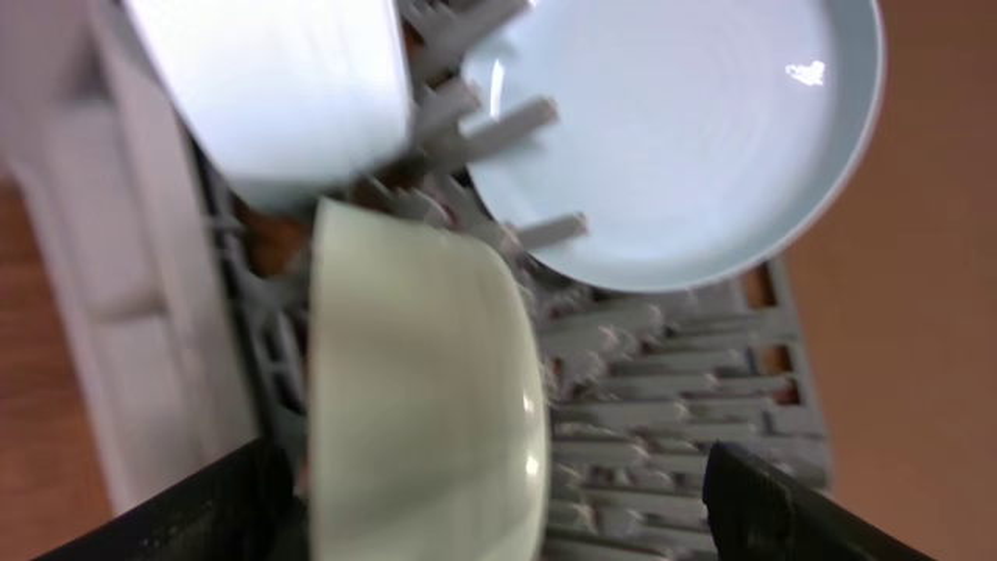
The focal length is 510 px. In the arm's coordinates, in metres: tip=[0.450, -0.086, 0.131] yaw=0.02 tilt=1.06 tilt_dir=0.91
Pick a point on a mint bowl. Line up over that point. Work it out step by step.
Mint bowl: pixel (419, 390)
Spot straight below the gripper: (454, 463)
Error right in the image: about -0.008 m
Error up in the image: about 0.013 m
Image right, in the arm's axes = (cos(yaw), sin(yaw)) = (cos(0.02), sin(0.02)) = (1.000, 0.020)
Image up, in the arm's axes = (-sin(yaw), cos(yaw)) = (-0.020, 1.000)
Move = error right * image right + error up * image up = -0.008 * (1.000, 0.020) + 0.013 * (-0.020, 1.000) = (-0.008, 0.013) m
Goal = tip + move = (0.450, -0.086) + (-0.008, 0.013) = (0.442, -0.073) m
Distance to move = sqrt((-0.008)^2 + 0.013^2) = 0.015 m
Lined up already (within 0.02 m)? 0.015 < 0.02, so yes
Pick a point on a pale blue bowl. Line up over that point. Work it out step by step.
Pale blue bowl: pixel (686, 133)
Spot straight below the gripper: (454, 463)
Error right in the image: about 0.146 m
Error up in the image: about 0.149 m
Image right, in the arm's axes = (cos(yaw), sin(yaw)) = (cos(0.02), sin(0.02)) = (1.000, 0.020)
Image up, in the arm's axes = (-sin(yaw), cos(yaw)) = (-0.020, 1.000)
Move = error right * image right + error up * image up = 0.146 * (1.000, 0.020) + 0.149 * (-0.020, 1.000) = (0.143, 0.152) m
Goal = tip + move = (0.450, -0.086) + (0.143, 0.152) = (0.593, 0.066) m
Distance to move = sqrt(0.143^2 + 0.152^2) = 0.209 m
Lined up already (within 0.02 m)? 0.209 >= 0.02, so no
